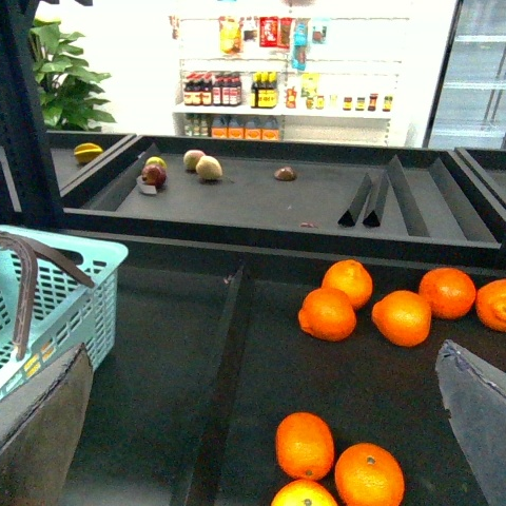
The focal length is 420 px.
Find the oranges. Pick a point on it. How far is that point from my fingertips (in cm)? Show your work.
Where the fingertips would meet: at (253, 352), depth: about 10.0 cm
Oranges: at (354, 297), depth: about 74.5 cm
Ahead = object depth - fingertip depth = 74.5 - 10.0 = 64.5 cm
Right of the fingertips: about 23.0 cm
Down from the fingertips: about 4.8 cm
Distance = sqrt(ahead^2 + right^2 + down^2) = sqrt(64.5^2 + 23.0^2 + 4.8^2) = 68.6 cm
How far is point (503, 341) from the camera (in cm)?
70.2
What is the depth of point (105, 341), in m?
0.671
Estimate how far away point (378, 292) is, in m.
0.816
